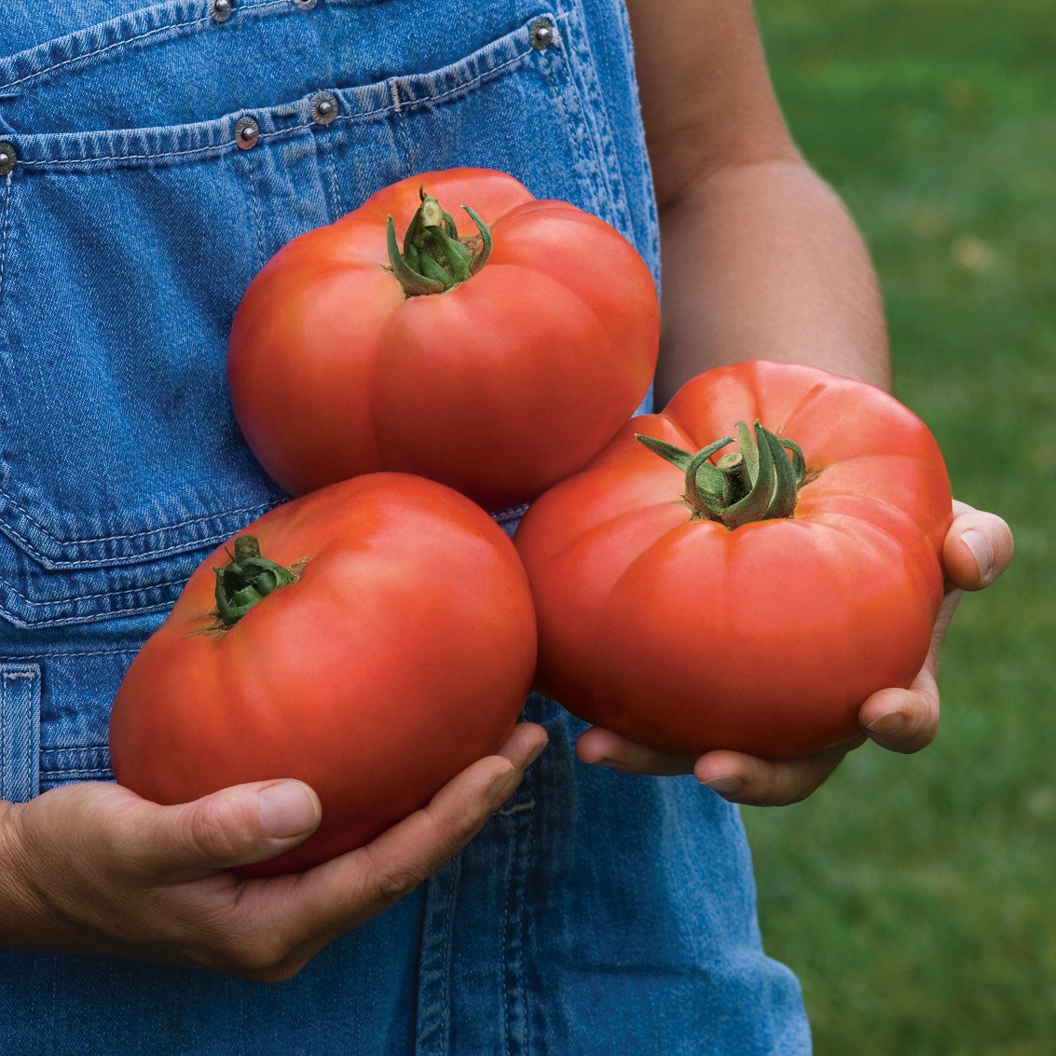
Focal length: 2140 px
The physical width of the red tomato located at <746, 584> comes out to 0.125 m.
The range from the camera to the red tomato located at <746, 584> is 0.573 m.
